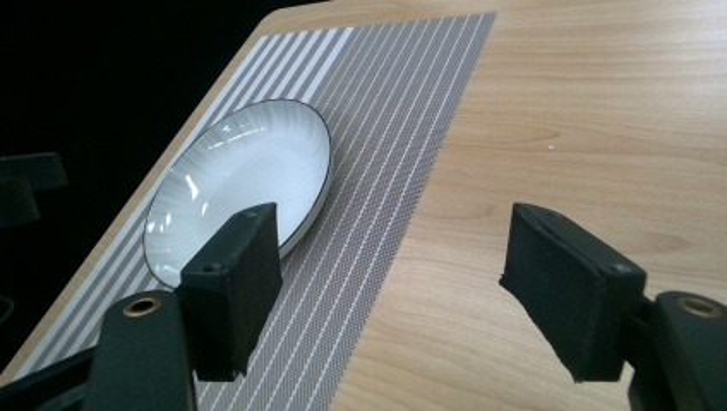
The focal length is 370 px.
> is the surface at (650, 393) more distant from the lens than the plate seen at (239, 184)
No.
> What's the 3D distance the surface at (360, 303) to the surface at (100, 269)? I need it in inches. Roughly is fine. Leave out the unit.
11
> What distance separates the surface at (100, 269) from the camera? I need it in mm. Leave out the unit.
358
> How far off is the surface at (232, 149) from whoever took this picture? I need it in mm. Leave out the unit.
353
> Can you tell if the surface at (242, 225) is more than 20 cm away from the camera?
No.
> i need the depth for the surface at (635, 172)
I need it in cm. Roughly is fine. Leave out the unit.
20
